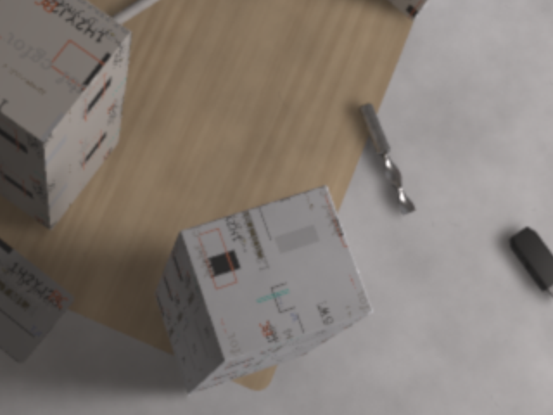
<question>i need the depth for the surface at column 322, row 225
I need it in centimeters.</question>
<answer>63.7</answer>
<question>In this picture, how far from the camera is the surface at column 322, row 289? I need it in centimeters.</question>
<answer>63.0</answer>
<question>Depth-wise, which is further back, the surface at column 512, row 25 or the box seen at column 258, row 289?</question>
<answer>surface at column 512, row 25</answer>
